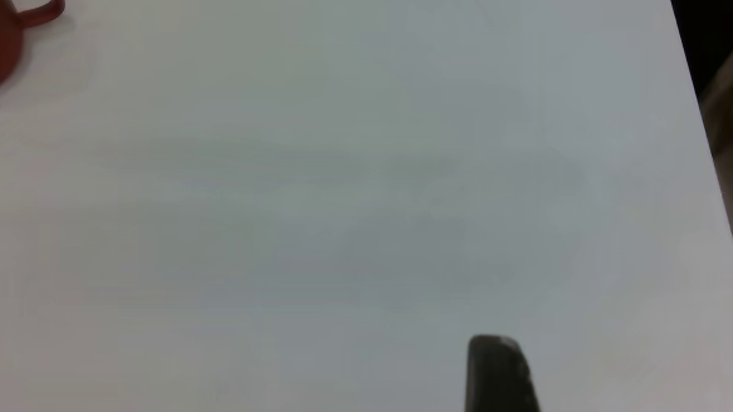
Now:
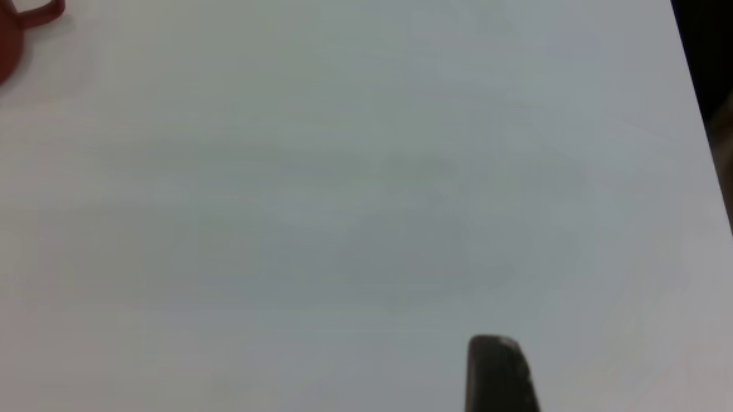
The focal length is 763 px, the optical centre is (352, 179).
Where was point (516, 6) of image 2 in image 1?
[515, 6]
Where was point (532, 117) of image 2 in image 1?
[531, 117]
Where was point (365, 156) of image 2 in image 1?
[364, 156]
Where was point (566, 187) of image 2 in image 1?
[565, 187]
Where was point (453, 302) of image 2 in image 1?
[452, 302]
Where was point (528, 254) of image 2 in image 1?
[527, 254]
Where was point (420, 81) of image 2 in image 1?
[420, 81]
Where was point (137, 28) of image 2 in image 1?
[137, 27]
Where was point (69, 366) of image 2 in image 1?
[69, 365]
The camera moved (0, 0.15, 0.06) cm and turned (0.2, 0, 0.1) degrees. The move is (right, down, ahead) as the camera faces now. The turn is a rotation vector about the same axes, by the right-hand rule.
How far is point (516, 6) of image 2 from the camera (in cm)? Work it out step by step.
Same point in image 1: (515, 6)
Lens distortion: small
Without the rotation = (515, 6) rotated by (-0.2, 0, -0.1) degrees = (515, 9)
Shift in y = 9 - 6 = 3 px, too small to triangulate
Estimated depth ≈ 61.4 cm
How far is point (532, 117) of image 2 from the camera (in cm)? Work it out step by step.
Same point in image 1: (531, 117)
Lens distortion: small
Without the rotation = (531, 117) rotated by (-0.2, 0, -0.1) degrees = (531, 119)
Shift in y = 119 - 117 = 2 px, too small to triangulate
Estimated depth ≈ 56.2 cm
